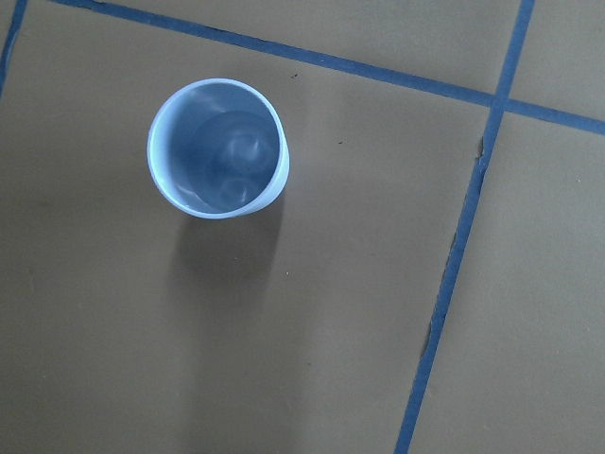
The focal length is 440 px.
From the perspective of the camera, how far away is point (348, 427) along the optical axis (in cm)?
34.2

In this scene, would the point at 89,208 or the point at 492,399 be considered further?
the point at 89,208

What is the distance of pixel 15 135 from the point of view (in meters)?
0.36

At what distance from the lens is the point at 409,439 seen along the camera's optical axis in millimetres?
339

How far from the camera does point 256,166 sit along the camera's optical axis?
341mm

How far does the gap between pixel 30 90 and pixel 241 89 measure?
0.23 m

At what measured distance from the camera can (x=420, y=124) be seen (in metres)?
0.34

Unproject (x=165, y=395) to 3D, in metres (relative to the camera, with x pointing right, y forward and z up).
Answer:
(-0.111, 0.352, -0.137)

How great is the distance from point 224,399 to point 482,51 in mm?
339

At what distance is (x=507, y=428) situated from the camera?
13.12 inches

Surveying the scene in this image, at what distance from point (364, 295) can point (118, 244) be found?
0.664ft

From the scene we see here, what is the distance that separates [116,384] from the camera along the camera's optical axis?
1.165 feet

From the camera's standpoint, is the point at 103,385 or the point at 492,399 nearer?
the point at 492,399

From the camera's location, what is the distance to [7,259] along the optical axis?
36.2 cm

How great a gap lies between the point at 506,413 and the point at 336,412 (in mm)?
130

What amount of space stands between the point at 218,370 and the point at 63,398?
0.13m

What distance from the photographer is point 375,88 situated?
34.2 cm

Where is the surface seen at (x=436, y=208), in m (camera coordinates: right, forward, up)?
(0.103, 0.338, 0.013)

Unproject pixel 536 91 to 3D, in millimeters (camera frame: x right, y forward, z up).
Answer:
(178, 333, 103)

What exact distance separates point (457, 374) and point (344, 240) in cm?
13.4
